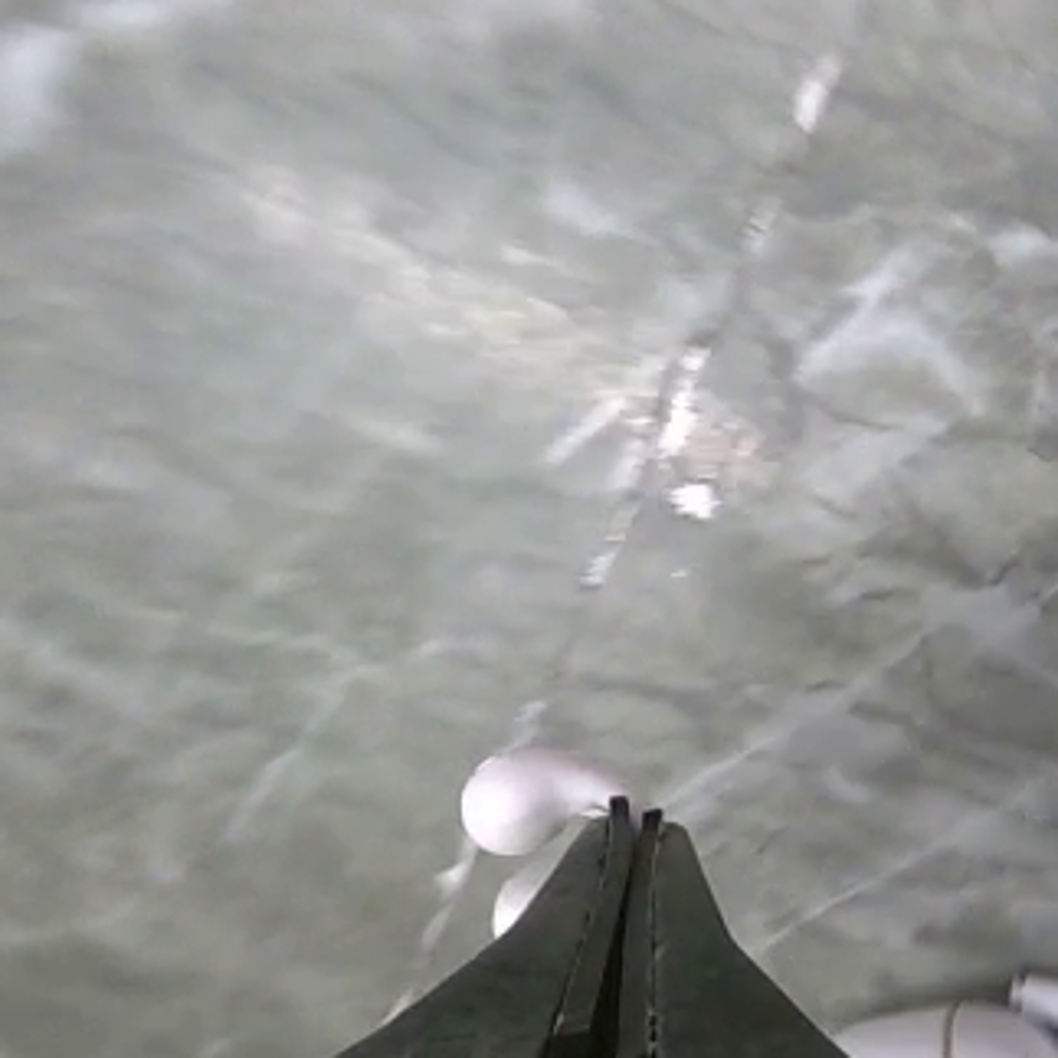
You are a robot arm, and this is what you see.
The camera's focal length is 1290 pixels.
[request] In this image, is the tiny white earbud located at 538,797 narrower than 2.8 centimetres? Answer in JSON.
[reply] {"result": true}
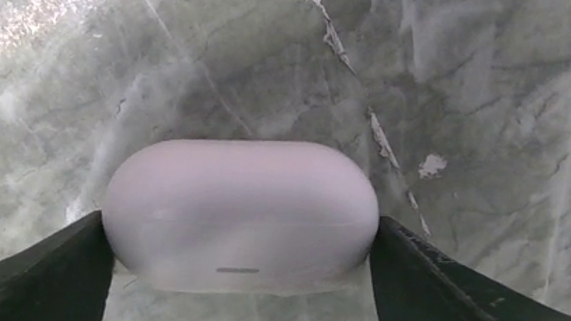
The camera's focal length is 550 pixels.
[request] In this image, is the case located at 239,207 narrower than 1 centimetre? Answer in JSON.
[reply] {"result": false}
